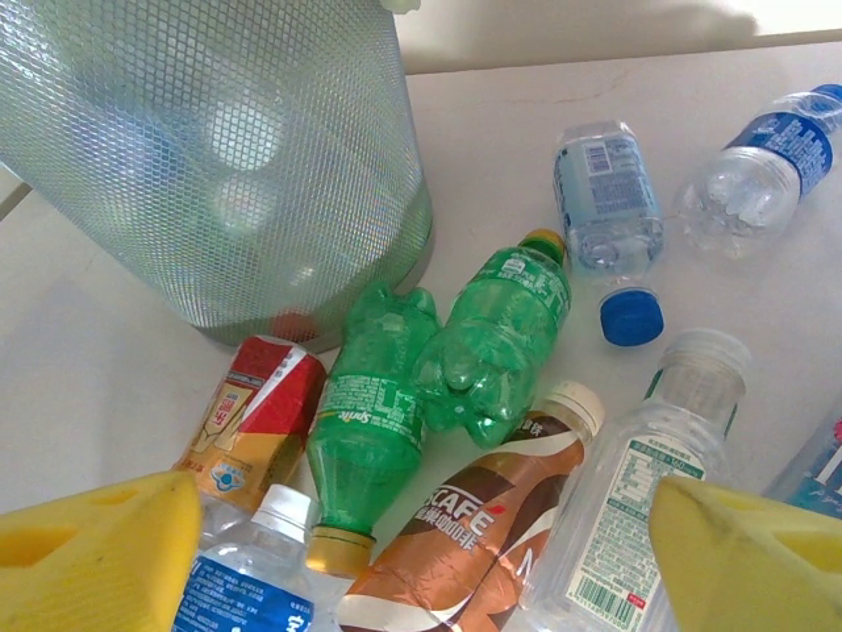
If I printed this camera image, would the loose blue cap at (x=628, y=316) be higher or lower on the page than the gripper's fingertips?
higher

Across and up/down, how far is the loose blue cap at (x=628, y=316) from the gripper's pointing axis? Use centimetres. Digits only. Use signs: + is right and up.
11.2, -5.5

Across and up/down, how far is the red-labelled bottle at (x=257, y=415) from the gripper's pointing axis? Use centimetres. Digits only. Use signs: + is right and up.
-8.9, -9.9

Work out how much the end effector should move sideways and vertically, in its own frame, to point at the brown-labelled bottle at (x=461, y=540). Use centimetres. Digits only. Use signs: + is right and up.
1.5, -10.5

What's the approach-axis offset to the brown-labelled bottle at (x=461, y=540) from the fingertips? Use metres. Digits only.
0.079

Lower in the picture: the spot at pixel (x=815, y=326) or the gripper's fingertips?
the gripper's fingertips

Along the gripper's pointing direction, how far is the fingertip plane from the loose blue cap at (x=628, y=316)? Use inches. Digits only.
7.3

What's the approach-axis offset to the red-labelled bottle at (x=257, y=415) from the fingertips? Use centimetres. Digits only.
15.3

